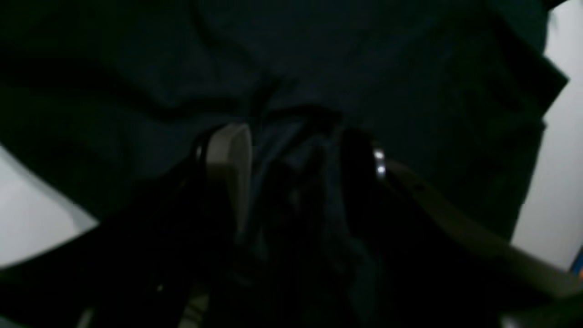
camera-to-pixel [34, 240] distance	15 centimetres.
